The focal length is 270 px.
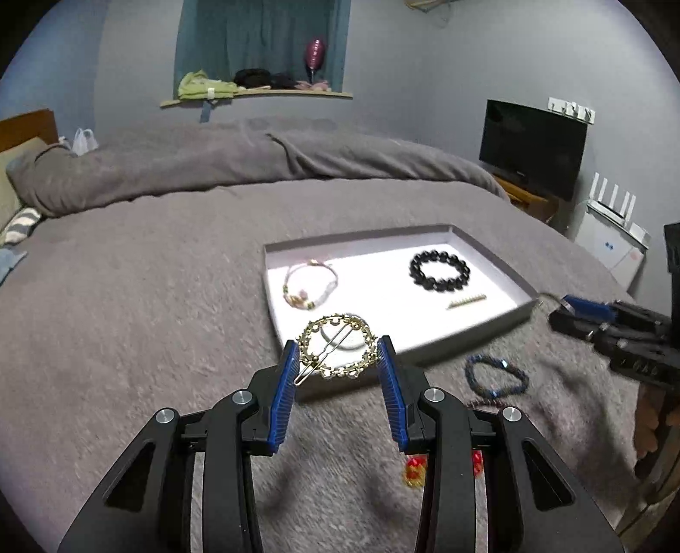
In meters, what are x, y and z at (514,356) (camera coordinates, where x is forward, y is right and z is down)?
(0.218, 0.178, 0.080)

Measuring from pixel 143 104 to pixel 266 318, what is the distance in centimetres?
230.6

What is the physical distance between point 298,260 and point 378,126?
2334 millimetres

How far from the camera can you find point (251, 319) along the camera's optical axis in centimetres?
25.5

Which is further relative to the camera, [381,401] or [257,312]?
[257,312]

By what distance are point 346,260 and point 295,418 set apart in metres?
0.22

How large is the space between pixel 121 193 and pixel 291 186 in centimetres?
50.3

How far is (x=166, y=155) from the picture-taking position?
606mm

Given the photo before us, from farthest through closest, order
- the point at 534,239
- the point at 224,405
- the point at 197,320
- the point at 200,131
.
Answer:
the point at 200,131 > the point at 534,239 > the point at 197,320 > the point at 224,405

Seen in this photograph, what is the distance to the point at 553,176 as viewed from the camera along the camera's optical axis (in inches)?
38.32

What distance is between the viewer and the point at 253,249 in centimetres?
36.6

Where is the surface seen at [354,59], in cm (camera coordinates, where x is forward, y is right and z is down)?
(173.2, 12.4, -188.5)

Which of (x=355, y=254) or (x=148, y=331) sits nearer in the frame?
(x=148, y=331)

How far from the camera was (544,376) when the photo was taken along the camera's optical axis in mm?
192

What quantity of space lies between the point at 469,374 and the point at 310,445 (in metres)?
0.14

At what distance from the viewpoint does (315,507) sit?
0.374 feet

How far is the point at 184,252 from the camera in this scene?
0.35 meters

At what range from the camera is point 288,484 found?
0.13 m

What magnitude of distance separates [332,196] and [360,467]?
0.52m

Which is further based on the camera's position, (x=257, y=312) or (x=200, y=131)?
(x=200, y=131)

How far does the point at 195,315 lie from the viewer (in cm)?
25.1

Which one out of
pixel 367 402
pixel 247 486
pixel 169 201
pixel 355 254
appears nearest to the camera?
pixel 247 486

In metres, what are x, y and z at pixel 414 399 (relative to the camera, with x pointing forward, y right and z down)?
(0.075, 0.024, 0.039)
